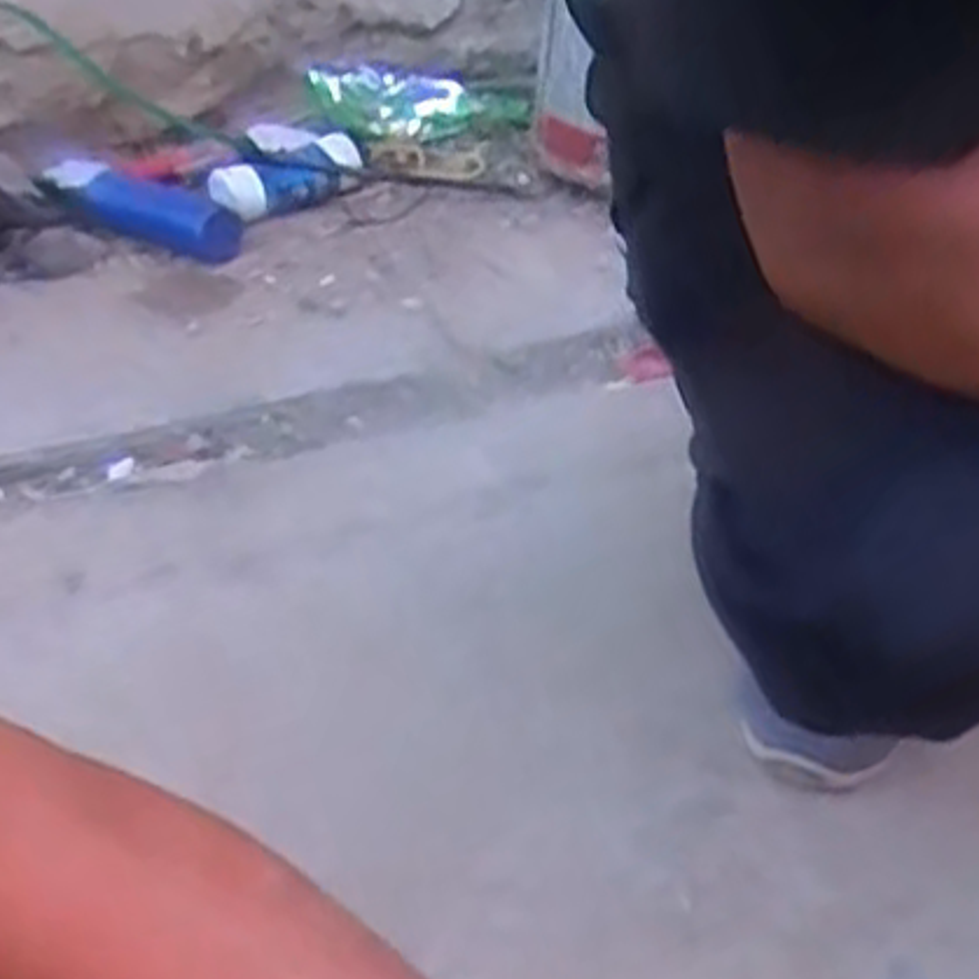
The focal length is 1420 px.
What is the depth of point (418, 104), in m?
1.653
